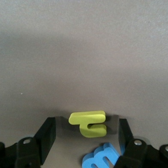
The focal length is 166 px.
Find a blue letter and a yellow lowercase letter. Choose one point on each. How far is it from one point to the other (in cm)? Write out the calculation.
Blue letter: at (100, 158), depth: about 15.6 cm
Yellow lowercase letter: at (92, 131), depth: about 15.1 cm
Gap in the image plane: about 2.9 cm
Depth gap = 15.6 - 15.1 = 0.5 cm
Total distance = sqrt(gap in the image plane^2 + depth gap^2) = sqrt(2.9^2 + 0.5^2) = 2.9 cm
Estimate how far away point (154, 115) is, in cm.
15.8
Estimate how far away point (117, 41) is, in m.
0.144
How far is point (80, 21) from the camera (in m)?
0.140
